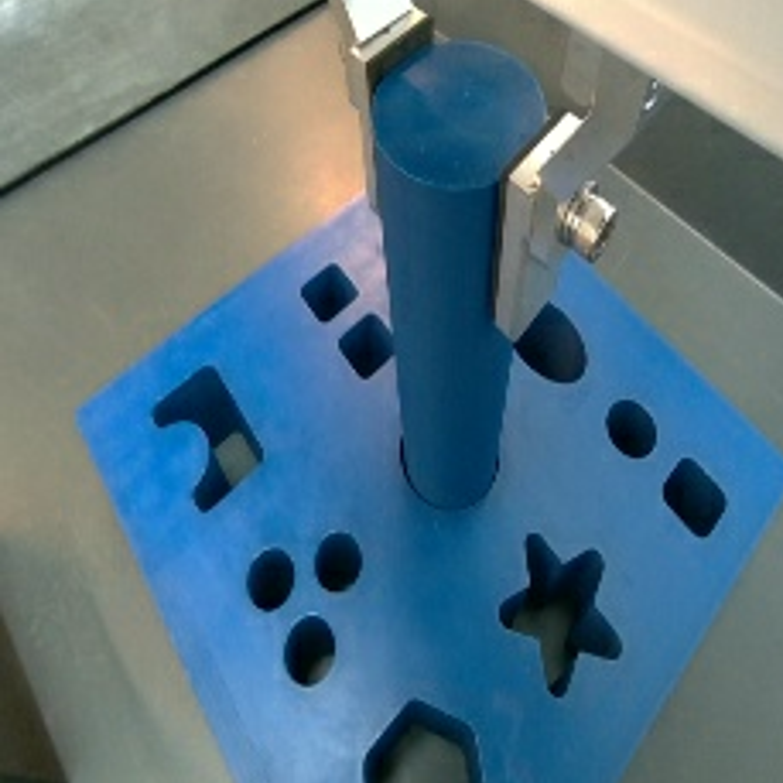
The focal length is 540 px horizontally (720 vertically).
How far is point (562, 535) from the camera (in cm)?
21.4
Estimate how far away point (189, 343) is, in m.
0.250
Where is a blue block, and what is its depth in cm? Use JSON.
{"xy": [579, 524], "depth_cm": 21.6}
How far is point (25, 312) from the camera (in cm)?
31.4
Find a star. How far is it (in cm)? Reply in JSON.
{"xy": [559, 610], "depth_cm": 24.7}
